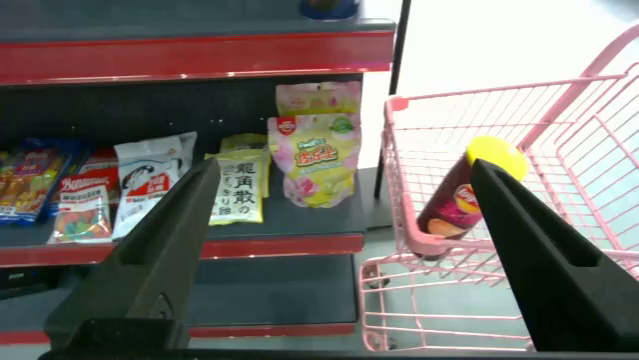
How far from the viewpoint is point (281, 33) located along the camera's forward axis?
1.070 ft

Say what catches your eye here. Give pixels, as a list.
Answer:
- pink cart (479,95)

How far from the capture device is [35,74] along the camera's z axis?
1.112 ft

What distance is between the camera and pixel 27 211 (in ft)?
2.19

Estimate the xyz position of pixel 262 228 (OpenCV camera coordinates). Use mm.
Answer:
(-113, 98, 660)

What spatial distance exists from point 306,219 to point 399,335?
0.59 meters

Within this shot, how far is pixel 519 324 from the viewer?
1023 mm

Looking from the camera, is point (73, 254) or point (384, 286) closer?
point (73, 254)

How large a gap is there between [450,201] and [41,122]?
90.9 centimetres

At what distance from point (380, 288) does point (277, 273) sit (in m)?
0.31

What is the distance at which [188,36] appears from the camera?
326 millimetres

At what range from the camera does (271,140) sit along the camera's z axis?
0.59m

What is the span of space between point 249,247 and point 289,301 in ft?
1.20

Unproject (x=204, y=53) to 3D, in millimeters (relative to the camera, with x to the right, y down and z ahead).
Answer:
(-116, -129, 333)

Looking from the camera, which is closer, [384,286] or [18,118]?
[18,118]

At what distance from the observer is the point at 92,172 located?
708 millimetres

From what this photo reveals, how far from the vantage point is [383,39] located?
1.078 ft

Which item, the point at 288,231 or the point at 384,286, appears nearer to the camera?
the point at 288,231
